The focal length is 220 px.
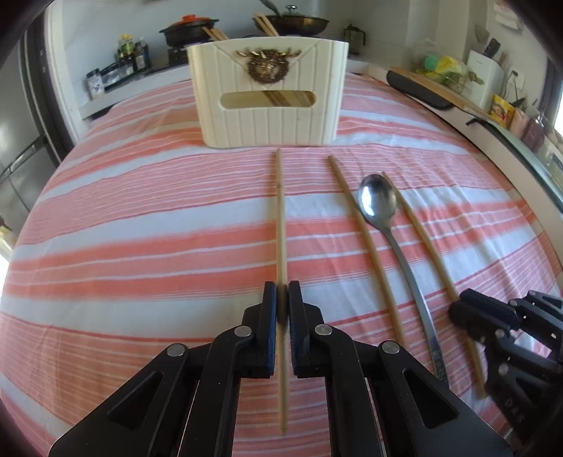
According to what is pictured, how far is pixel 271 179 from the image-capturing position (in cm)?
19.2

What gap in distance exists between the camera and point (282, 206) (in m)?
0.17

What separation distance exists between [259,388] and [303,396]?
0.93 inches

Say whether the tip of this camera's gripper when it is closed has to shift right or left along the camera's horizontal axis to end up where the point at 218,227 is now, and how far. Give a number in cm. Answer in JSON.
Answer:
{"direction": "left", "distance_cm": 4.6}

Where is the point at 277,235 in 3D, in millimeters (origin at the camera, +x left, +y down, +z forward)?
(2, 2, 153)

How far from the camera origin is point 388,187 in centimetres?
15.9

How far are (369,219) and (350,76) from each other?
625mm

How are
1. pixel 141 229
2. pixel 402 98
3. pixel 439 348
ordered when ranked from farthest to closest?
pixel 402 98
pixel 141 229
pixel 439 348

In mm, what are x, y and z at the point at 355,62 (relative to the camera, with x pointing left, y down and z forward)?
(-258, -578, 537)

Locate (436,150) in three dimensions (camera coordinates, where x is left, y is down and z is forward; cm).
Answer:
(-24.3, -12.8, 25.4)

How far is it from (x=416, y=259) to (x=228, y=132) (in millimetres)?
217

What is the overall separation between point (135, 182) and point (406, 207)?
10.80 inches

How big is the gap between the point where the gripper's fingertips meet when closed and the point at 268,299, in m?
0.03

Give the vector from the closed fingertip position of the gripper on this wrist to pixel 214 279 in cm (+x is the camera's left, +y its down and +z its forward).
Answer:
(4.2, -0.5, 0.2)

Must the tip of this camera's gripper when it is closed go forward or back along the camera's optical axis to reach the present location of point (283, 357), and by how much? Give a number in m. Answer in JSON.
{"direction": "back", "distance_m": 0.029}

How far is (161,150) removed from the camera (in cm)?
23.0

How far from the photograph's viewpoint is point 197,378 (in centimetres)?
6.2

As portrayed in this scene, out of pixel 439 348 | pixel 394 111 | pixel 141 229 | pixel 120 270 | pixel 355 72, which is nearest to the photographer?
pixel 439 348

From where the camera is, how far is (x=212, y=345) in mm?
68

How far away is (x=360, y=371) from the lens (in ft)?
0.18

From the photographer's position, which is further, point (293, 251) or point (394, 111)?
point (394, 111)

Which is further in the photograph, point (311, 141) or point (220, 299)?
point (311, 141)

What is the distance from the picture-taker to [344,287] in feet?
0.43

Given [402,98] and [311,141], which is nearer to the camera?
[311,141]

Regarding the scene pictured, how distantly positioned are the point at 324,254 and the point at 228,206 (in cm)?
8.4

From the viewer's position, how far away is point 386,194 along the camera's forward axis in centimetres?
15.8

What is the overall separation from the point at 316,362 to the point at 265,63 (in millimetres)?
218
